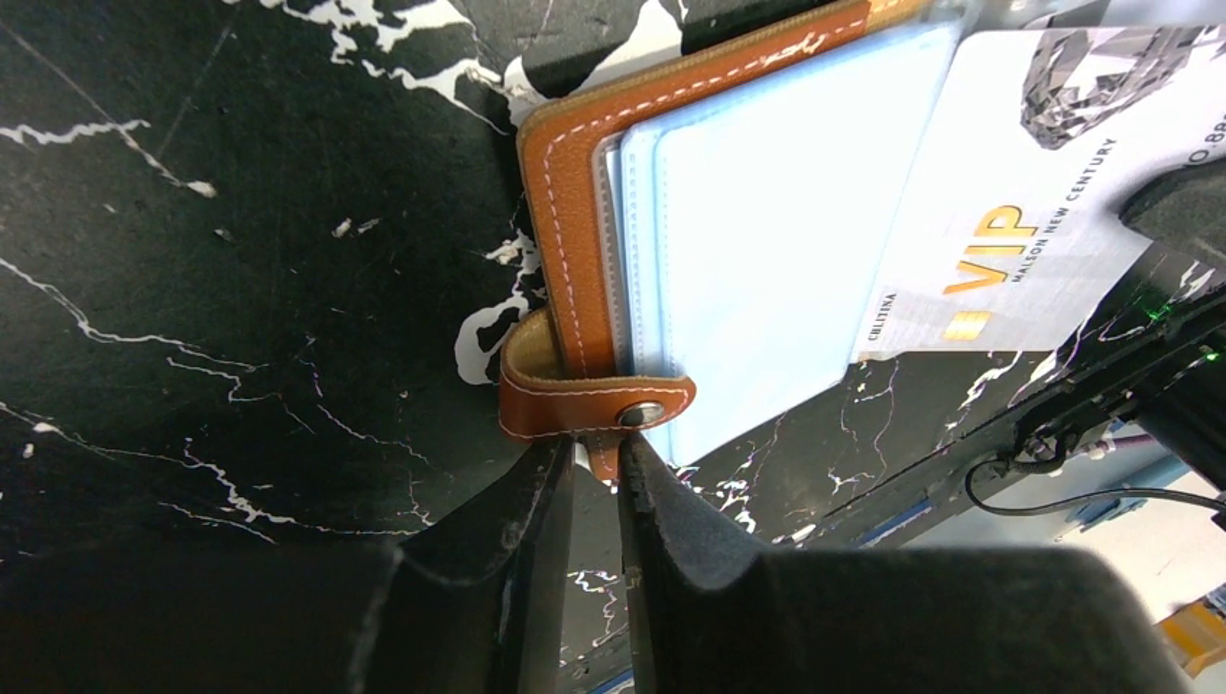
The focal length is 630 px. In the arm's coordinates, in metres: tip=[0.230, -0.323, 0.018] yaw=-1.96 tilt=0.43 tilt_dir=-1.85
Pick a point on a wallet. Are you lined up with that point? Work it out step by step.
Wallet: at (573, 391)
Where the gripper would land: (591, 427)
Error right in the picture ≈ -0.008 m
Error up in the picture ≈ 0.031 m
Picture right, in the arm's axes = (cos(yaw), sin(yaw)) = (cos(-1.96), sin(-1.96)) = (-0.379, -0.925)
Picture up, in the arm's axes = (-sin(yaw), cos(yaw)) = (0.925, -0.379)
Move = error right * picture right + error up * picture up = -0.008 * (-0.379, -0.925) + 0.031 * (0.925, -0.379) = (0.032, -0.004) m
Goal = tip + move = (0.230, -0.323) + (0.032, -0.004) = (0.262, -0.327) m
Distance to move = sqrt(0.032^2 + (-0.004)^2) = 0.032 m
Lined up (within 0.02 m)? 0.032 >= 0.02, so no
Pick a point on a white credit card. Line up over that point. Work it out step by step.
White credit card: at (1079, 109)
Where the gripper would land: (591, 427)
Error right in the picture ≈ 0.086 m
Error up in the picture ≈ 0.071 m
Picture right, in the arm's axes = (cos(yaw), sin(yaw)) = (cos(-1.96), sin(-1.96)) = (-0.379, -0.925)
Picture up, in the arm's axes = (-sin(yaw), cos(yaw)) = (0.925, -0.379)
Move = error right * picture right + error up * picture up = 0.086 * (-0.379, -0.925) + 0.071 * (0.925, -0.379) = (0.033, -0.106) m
Goal = tip + move = (0.230, -0.323) + (0.033, -0.106) = (0.263, -0.429) m
Distance to move = sqrt(0.033^2 + (-0.106)^2) = 0.111 m
Already lined up (within 0.02 m)? 0.111 >= 0.02, so no
